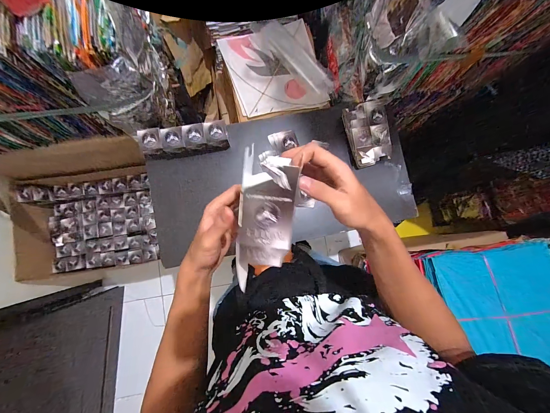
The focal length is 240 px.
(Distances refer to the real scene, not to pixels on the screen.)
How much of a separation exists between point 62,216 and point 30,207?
0.109m

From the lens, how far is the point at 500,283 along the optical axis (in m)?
0.676

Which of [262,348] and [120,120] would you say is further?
[120,120]

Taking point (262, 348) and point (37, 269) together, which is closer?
point (262, 348)

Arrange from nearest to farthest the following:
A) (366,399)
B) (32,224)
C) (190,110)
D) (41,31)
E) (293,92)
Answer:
(366,399), (41,31), (293,92), (32,224), (190,110)

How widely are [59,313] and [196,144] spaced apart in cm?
115.0

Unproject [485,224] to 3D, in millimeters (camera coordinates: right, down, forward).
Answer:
(1045, 89, 1178)

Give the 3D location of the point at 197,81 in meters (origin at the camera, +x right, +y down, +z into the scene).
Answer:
(-0.366, -0.586, 1.120)

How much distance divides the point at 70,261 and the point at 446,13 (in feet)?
4.792

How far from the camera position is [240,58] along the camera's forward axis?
891 mm

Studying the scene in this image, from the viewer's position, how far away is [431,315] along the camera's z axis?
320mm

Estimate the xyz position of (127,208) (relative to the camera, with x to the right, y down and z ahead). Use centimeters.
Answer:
(-66.5, 0.8, 106.9)

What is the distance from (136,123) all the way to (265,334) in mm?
666

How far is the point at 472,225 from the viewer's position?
4.115 feet

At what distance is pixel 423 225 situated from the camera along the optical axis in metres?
1.519

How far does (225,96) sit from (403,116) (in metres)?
0.781

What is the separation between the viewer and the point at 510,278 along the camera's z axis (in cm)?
67.6

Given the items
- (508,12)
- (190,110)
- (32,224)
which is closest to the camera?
(508,12)

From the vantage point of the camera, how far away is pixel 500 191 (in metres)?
1.073

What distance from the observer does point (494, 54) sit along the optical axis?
0.691 metres

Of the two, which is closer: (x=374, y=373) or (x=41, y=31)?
(x=374, y=373)

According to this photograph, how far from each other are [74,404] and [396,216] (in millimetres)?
1631

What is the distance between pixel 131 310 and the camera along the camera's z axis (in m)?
1.379
